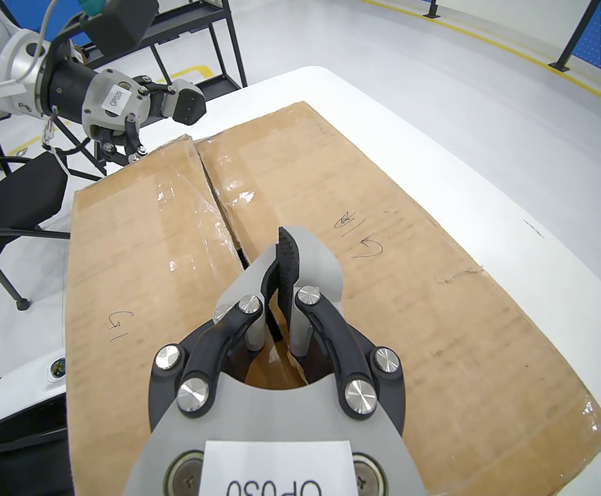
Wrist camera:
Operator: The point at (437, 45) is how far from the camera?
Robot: 180.1 centimeters.
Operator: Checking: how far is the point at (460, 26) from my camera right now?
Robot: 193.1 centimeters.
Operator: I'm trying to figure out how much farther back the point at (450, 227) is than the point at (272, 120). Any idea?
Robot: 9.7 centimeters.
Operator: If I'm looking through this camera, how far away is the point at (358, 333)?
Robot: 8.0 centimeters.
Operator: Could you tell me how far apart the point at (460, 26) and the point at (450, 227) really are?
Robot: 312.6 centimeters.
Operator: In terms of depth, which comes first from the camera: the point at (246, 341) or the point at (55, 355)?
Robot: The point at (246, 341).
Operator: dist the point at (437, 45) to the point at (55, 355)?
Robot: 313.3 centimeters.
